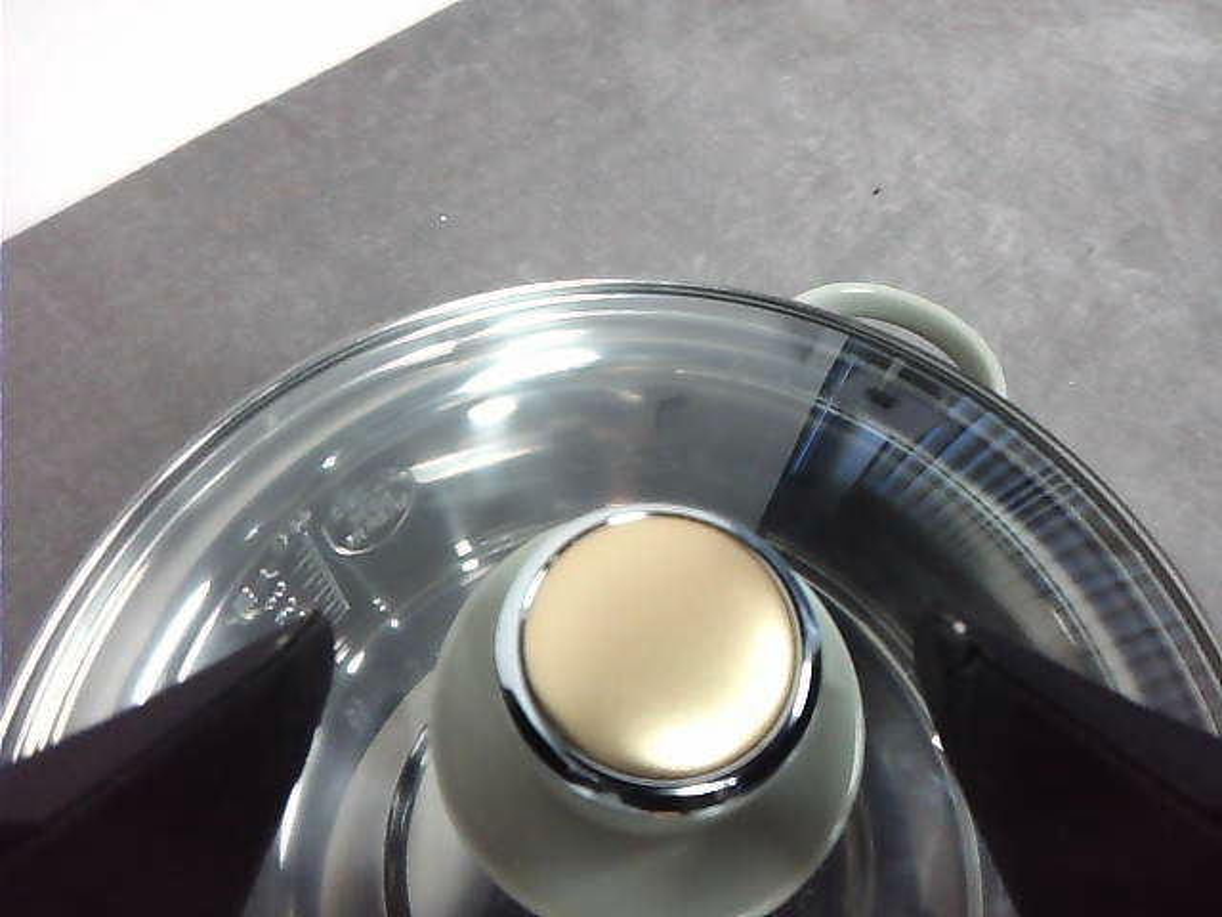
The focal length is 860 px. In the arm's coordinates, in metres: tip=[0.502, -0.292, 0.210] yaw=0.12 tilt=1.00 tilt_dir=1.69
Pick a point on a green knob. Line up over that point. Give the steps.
Green knob: at (650, 713)
Going straight down, the gripper lands at: (624, 635)
Offset right in the picture ≈ 0.003 m
Offset up in the picture ≈ -0.014 m
Picture right, in the arm's axes = (cos(yaw), sin(yaw)) = (cos(0.12), sin(0.12)) = (0.993, 0.120)
Picture up, in the arm's axes = (-sin(yaw), cos(yaw)) = (-0.120, 0.993)
Move = offset right × picture right + offset up × picture up = 0.003 × (0.993, 0.120) + (-0.014) × (-0.120, 0.993) = (0.005, -0.014) m
Goal = tip + move = (0.502, -0.292) + (0.005, -0.014) = (0.507, -0.306) m
Length of the move = √(0.005² + (-0.014)²) = 0.015 m
Already lined up (within 0.02 m)? 0.015 < 0.02, so yes
